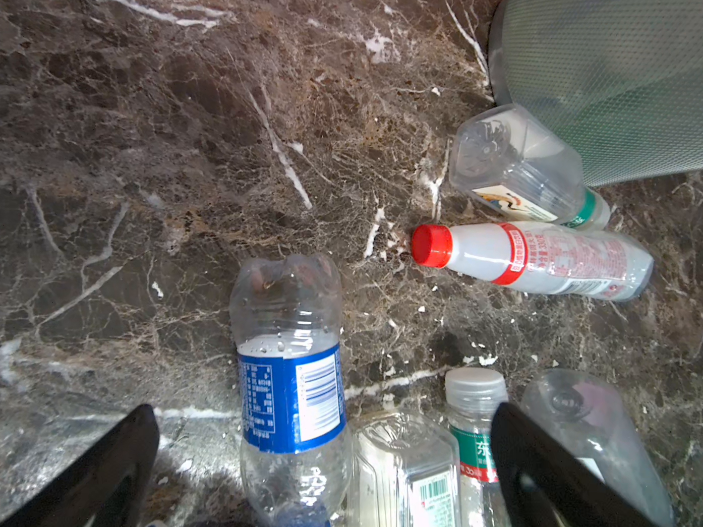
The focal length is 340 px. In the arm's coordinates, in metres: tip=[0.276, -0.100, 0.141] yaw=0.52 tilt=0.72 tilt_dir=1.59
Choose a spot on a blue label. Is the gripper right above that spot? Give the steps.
Blue label: pixel (293, 397)
Where the gripper would land: (251, 361)
Offset right in the image ~ 0.018 m
Offset up in the image ~ -0.015 m
Image right, in the arm's axes = (cos(yaw), sin(yaw)) = (cos(0.52), sin(0.52)) = (0.868, 0.497)
Image up, in the arm's axes = (-sin(yaw), cos(yaw)) = (-0.497, 0.868)
Move = offset right * image right + offset up * image up = 0.018 * (0.868, 0.497) + (-0.015) * (-0.497, 0.868) = (0.023, -0.004) m
Target = tip + move = (0.276, -0.100) + (0.023, -0.004) = (0.299, -0.104) m
Distance to move = sqrt(0.023**2 + (-0.004)**2) = 0.023 m
Lined up (within 0.02 m)? 0.023 >= 0.02, so no
